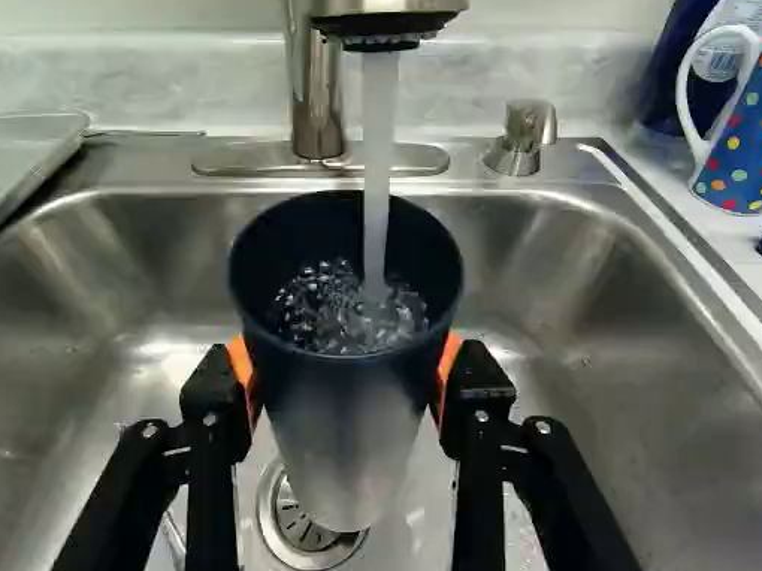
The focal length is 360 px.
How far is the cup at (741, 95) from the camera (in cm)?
28.5
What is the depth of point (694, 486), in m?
0.229
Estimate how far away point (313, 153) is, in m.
0.335
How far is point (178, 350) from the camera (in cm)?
42.3
